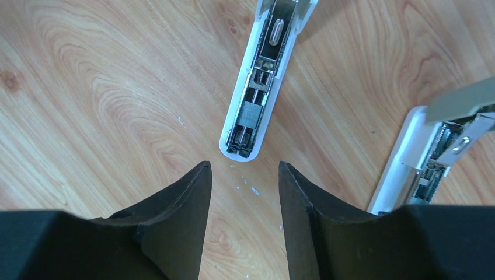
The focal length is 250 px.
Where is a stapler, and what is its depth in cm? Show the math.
Pixel: (444, 126)
Edges: (404, 121), (453, 164)
Apparent size = √((453 - 404)² + (164 - 121)²) = 65 px
Actual size ≈ 4.1 cm
Distance from the camera = focal length × actual size / apparent size = 250 × 4.1 / 65 = 15.8 cm
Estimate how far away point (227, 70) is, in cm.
17.9
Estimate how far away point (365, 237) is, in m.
0.045
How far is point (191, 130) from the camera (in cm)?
18.8
